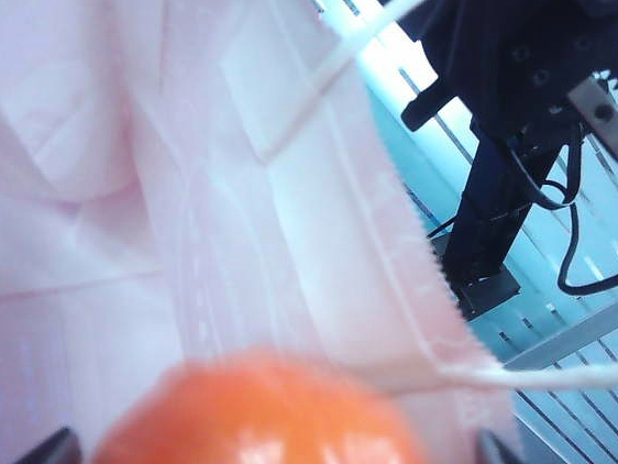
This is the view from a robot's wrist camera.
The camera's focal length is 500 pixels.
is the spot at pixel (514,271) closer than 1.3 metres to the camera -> Yes.
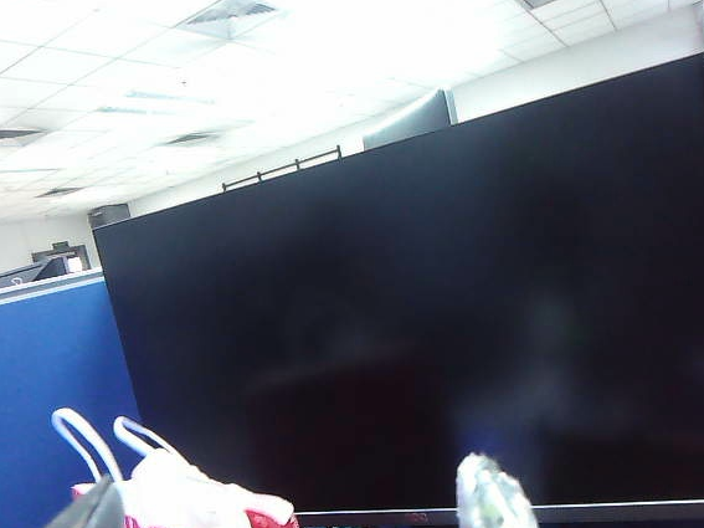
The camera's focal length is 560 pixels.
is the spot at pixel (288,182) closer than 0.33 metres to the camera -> No.
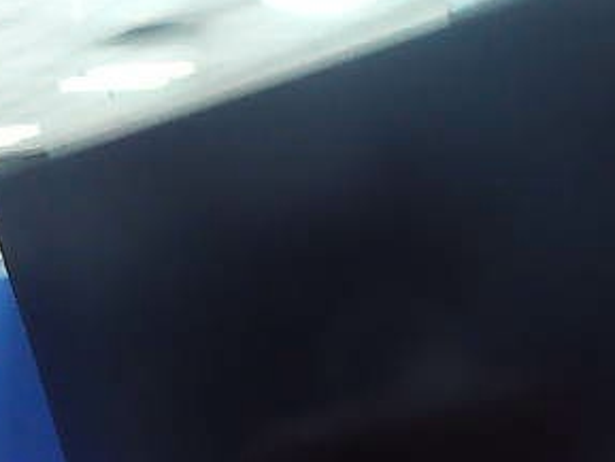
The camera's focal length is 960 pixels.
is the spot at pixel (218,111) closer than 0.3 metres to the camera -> No.
